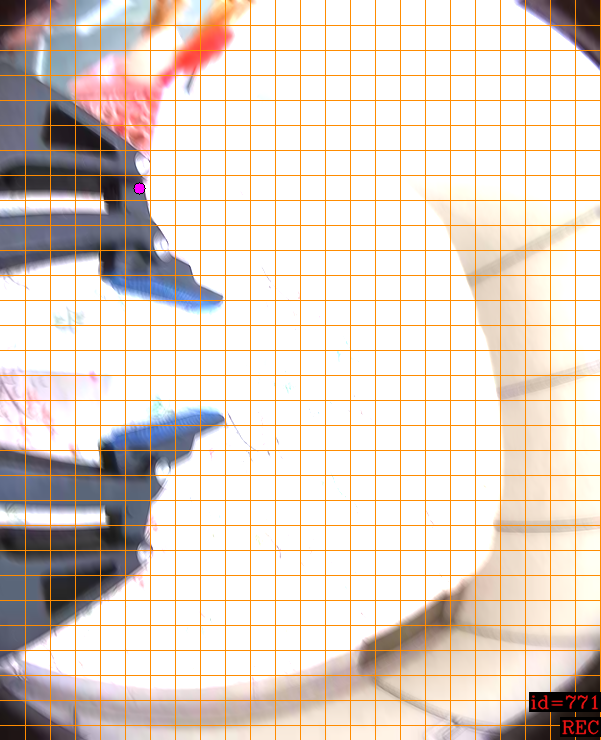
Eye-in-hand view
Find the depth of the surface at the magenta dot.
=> About 65 mm
